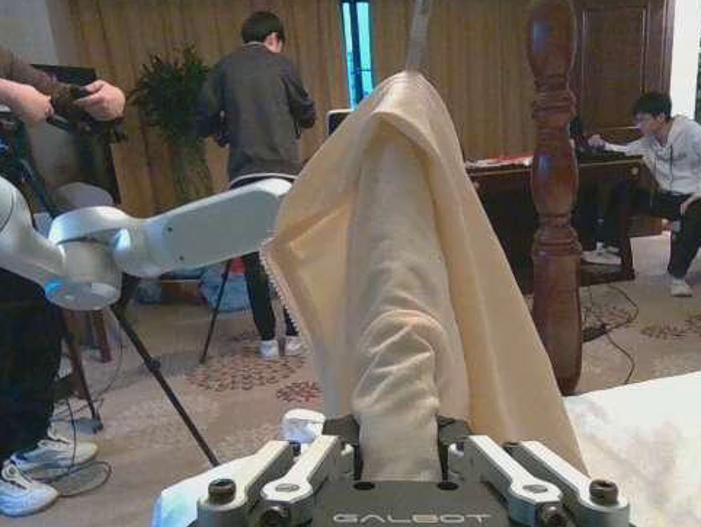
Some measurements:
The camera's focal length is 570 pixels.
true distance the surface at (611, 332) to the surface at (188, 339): 231 centimetres
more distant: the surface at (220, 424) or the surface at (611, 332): the surface at (611, 332)
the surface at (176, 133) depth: 447 centimetres
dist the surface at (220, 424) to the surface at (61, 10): 349 centimetres
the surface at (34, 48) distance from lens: 396 centimetres
